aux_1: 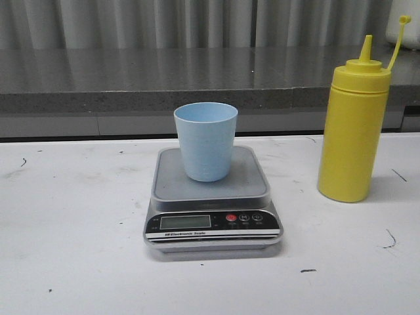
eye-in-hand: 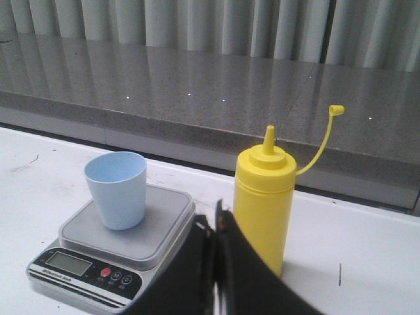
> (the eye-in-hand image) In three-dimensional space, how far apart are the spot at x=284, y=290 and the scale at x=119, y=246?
0.364 m
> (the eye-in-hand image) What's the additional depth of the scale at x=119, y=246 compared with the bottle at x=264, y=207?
0.087 m
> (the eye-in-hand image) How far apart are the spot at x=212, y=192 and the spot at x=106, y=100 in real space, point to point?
0.322 m
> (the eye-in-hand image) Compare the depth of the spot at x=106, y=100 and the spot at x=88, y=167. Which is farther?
The spot at x=106, y=100
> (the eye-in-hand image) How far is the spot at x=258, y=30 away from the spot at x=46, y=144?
0.750 m
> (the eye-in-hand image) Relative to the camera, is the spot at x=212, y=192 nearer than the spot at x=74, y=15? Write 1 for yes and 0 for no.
1
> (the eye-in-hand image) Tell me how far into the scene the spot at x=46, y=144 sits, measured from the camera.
0.715 m
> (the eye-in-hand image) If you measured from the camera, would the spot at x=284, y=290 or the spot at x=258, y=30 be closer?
The spot at x=284, y=290
